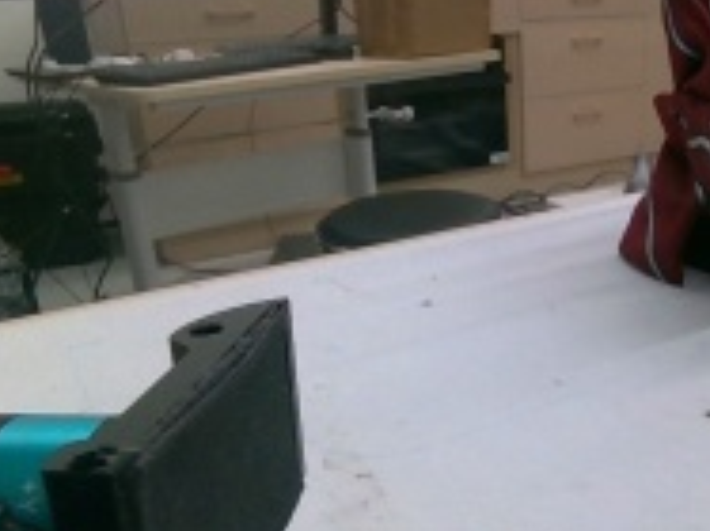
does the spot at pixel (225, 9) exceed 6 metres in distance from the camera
Nope.
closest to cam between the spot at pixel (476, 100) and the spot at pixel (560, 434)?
The spot at pixel (560, 434).
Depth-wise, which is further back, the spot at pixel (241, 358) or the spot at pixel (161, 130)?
The spot at pixel (161, 130).
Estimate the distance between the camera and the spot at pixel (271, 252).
Around 2.66 metres.
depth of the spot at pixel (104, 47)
Around 2.48 metres.
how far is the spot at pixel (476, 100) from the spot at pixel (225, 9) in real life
Around 0.90 metres.
